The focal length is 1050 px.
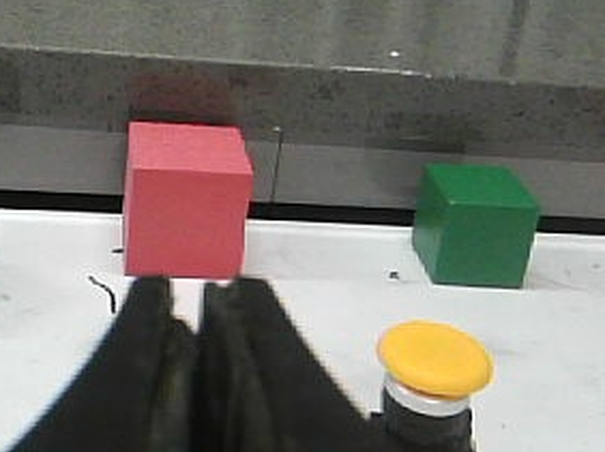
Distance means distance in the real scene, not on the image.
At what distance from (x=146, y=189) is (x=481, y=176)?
7.27 inches

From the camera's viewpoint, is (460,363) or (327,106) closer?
(460,363)

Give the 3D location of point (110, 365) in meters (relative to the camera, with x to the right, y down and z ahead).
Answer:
(-0.018, 0.013, 0.097)

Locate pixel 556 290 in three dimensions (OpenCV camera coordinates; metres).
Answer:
(0.134, 0.033, 0.581)

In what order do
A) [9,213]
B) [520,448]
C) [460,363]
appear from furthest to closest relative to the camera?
[9,213] > [520,448] > [460,363]

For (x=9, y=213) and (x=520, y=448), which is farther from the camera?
(x=9, y=213)

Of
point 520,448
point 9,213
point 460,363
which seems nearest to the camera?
point 460,363

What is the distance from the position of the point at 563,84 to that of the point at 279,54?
0.158 metres

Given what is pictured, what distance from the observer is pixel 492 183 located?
572 millimetres

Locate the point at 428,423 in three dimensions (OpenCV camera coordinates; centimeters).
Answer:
(4.1, 6.5, 36.7)

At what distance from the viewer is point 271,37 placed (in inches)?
24.00

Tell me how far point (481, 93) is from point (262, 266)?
6.15 inches

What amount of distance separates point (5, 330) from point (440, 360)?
209 millimetres

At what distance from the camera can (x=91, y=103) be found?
1.832ft

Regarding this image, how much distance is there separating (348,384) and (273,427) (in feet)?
1.287

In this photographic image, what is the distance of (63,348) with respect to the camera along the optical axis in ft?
1.531

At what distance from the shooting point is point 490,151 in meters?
0.610

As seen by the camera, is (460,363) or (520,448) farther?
(520,448)

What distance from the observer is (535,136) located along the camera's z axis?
0.609 m

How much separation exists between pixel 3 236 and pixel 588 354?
299mm

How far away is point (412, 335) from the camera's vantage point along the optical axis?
37.4 centimetres

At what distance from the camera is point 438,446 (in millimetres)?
372

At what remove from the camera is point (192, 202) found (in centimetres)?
51.4
